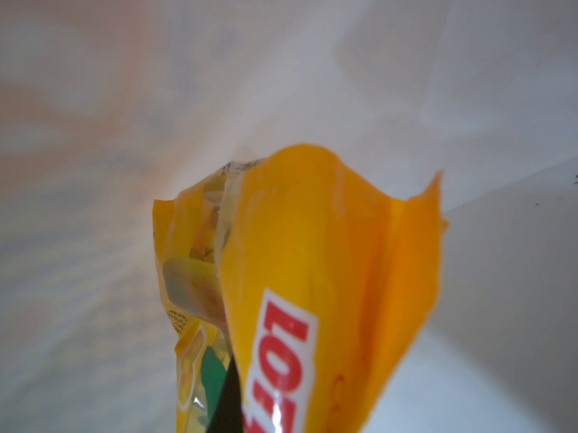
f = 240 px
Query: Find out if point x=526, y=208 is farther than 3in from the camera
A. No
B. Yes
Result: B. Yes
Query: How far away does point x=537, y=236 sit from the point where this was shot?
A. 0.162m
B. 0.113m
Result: A. 0.162m
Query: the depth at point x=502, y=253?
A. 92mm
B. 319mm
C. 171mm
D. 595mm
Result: C. 171mm
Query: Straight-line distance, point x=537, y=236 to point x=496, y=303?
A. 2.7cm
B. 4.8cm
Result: B. 4.8cm
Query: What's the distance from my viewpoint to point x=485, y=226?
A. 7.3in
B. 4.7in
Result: A. 7.3in
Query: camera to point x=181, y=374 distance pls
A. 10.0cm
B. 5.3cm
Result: A. 10.0cm
